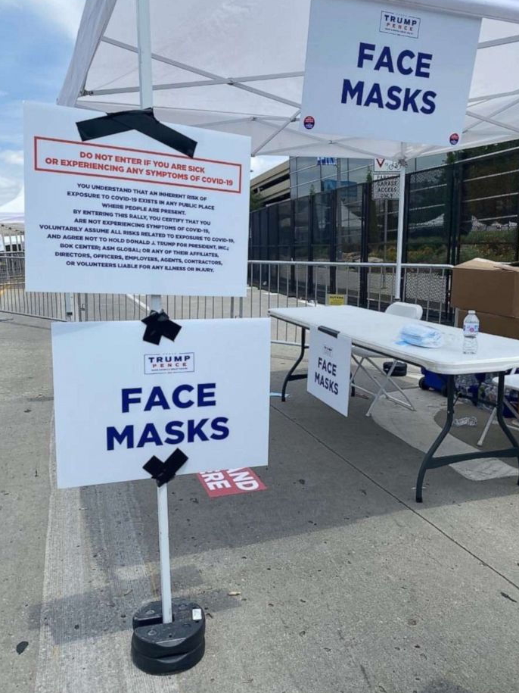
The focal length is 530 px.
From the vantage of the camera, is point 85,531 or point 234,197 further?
point 85,531

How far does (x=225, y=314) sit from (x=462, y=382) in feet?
20.3

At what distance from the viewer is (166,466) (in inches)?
84.1

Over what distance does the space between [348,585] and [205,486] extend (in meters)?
1.38

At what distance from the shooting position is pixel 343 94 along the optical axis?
3.00m

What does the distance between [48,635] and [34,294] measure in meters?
11.5

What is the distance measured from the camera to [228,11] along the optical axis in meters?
3.95

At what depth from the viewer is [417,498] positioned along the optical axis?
3405 millimetres

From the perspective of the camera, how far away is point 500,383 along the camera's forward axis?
363cm

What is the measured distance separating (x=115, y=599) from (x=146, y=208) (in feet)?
5.84

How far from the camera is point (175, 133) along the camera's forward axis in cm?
194

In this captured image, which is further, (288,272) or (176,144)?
(288,272)

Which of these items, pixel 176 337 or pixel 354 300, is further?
pixel 354 300

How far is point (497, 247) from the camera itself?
781 centimetres

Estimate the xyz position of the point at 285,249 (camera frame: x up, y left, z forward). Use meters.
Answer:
(3.42, -0.92, 18.70)

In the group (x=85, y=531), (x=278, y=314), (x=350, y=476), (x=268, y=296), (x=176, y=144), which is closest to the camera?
(x=176, y=144)

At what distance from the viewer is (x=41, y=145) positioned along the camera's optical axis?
1793mm

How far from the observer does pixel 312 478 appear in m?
3.79

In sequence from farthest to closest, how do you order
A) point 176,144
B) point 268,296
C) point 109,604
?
point 268,296 > point 109,604 > point 176,144

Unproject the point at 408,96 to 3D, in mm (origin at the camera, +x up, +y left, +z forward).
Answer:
(1473, -877, 3115)

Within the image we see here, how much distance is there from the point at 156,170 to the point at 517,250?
22.0 ft

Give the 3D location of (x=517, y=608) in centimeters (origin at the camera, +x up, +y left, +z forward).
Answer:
(-119, -118, 241)

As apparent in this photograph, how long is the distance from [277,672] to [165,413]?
1.08 metres
